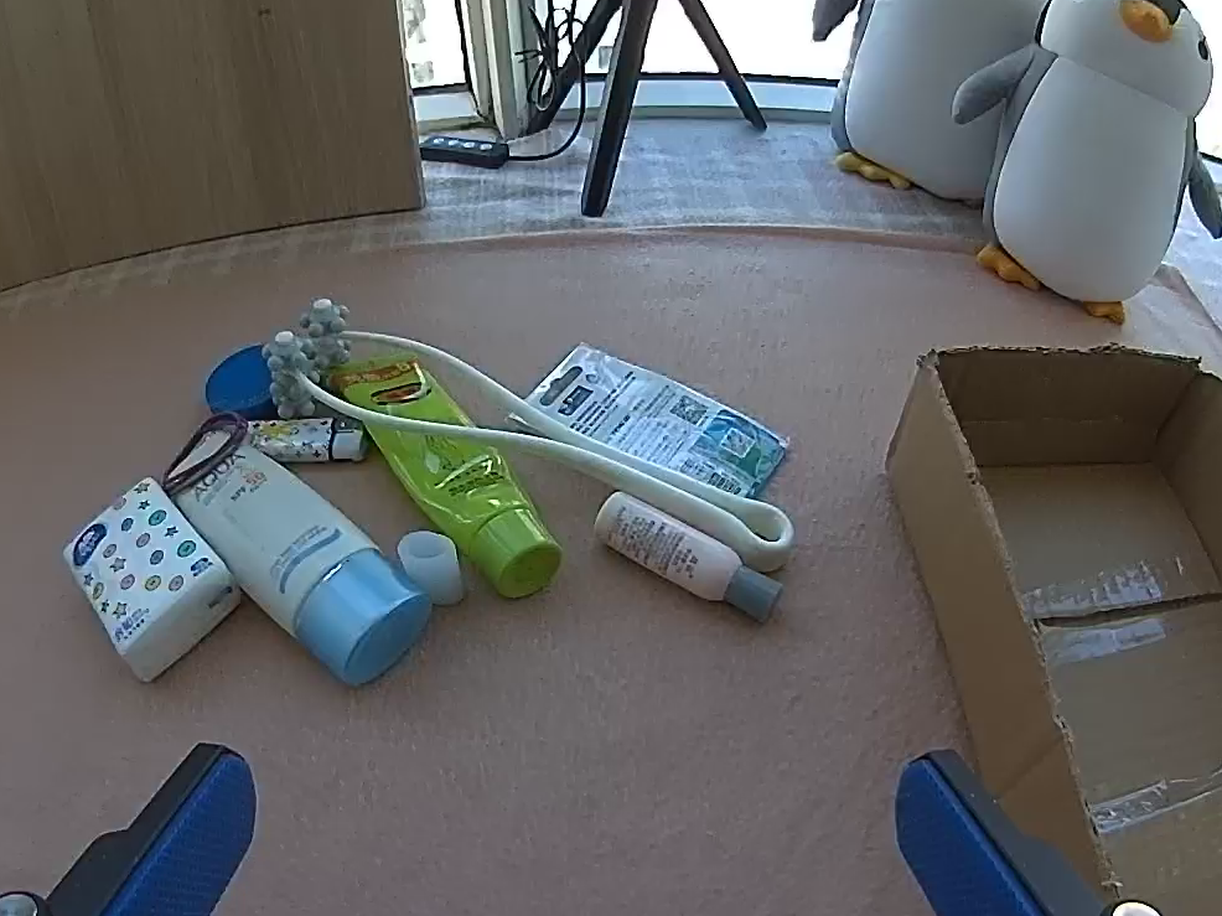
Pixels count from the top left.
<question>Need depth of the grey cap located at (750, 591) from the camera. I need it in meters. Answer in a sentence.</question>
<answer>The range from the camera to the grey cap located at (750, 591) is 0.262 meters.</answer>
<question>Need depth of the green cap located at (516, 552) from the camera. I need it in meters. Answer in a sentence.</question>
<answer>The range from the camera to the green cap located at (516, 552) is 0.264 meters.</answer>
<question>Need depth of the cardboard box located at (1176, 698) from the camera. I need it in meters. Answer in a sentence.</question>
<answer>The range from the camera to the cardboard box located at (1176, 698) is 0.229 meters.</answer>
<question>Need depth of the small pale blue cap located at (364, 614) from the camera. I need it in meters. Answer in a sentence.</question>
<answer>The range from the camera to the small pale blue cap located at (364, 614) is 0.248 meters.</answer>
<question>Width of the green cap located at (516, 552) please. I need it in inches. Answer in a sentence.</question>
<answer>The green cap located at (516, 552) has a width of 1.1 inches.</answer>
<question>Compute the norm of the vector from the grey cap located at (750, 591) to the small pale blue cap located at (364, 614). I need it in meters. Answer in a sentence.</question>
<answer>From the grey cap located at (750, 591) to the small pale blue cap located at (364, 614) it is 0.132 meters.</answer>
